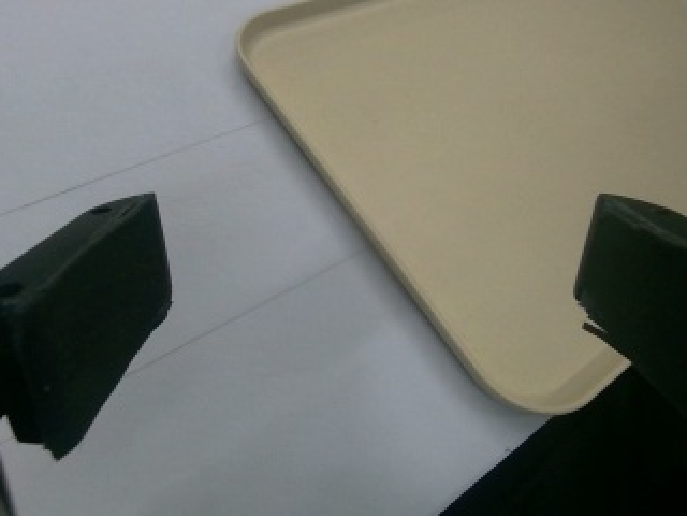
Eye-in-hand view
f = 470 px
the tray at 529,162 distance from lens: 26.5 cm.
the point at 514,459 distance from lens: 19.0 cm.
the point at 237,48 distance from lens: 25.2 cm.
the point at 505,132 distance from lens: 27.3 cm.
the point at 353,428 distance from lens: 18.4 cm.
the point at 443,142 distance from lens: 26.1 cm.
